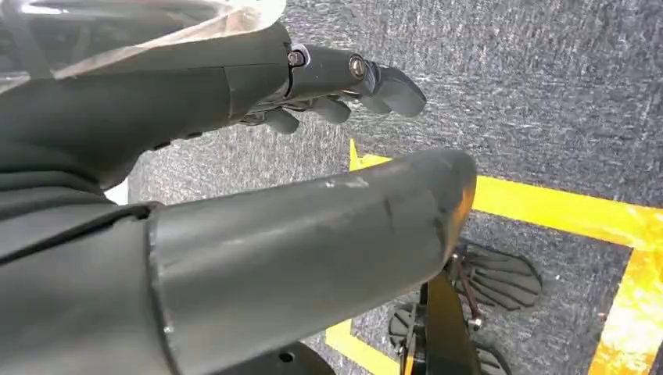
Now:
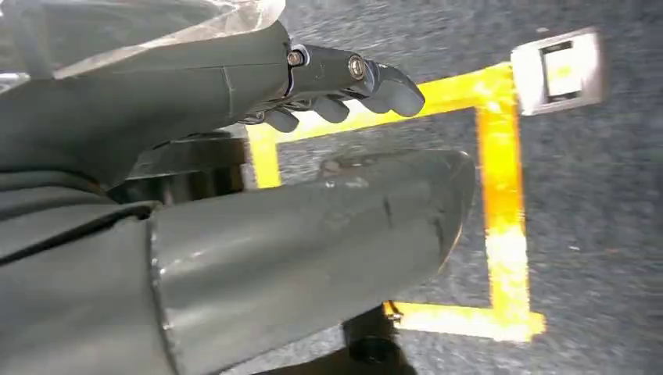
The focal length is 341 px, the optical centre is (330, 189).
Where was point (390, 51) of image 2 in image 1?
[554, 142]
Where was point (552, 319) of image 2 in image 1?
out of view
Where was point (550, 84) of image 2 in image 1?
out of view
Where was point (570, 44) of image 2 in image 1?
out of view
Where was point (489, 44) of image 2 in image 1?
out of view
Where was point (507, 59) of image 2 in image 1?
out of view
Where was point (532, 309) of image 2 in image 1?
out of view
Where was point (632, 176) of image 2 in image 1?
out of view
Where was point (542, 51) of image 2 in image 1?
out of view
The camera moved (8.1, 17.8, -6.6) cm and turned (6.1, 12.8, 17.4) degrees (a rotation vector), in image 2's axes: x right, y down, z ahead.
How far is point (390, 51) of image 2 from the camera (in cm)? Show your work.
In image 1: (554, 142)
Lens distortion: small
Without the rotation = (554, 142) rotated by (-6.1, -12.8, -17.4) degrees = (440, 135)
Parallax in y = 135 - 51 = 84 px
Pixels from centre = 135 - 189 = -54 px
Depth = (focal length * move down - pixels from centre * move ahead) / parallax = (341 * 17.8 - (-54) * (-6.6)) / 84 = (6069.8 - 356.4) / 84 = 5713.4 / 84 = 68.0 cm
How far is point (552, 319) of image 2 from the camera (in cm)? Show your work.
In image 1: out of view, so can't triangulate
Depth: about 63.5 cm
